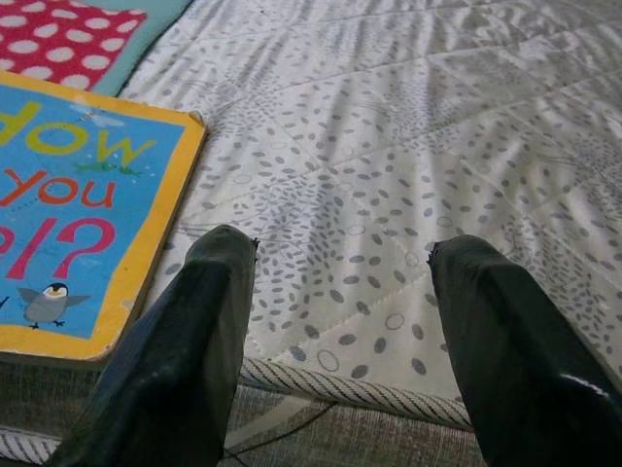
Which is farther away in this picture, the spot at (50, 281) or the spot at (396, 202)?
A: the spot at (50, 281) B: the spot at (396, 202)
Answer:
B
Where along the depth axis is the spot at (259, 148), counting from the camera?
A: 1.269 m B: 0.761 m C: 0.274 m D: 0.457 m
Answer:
C
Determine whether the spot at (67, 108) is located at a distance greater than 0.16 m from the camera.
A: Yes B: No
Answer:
A
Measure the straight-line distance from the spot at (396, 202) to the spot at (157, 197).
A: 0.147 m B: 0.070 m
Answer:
A
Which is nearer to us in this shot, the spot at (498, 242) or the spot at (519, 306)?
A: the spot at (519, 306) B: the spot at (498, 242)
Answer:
A
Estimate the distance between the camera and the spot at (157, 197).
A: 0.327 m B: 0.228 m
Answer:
B
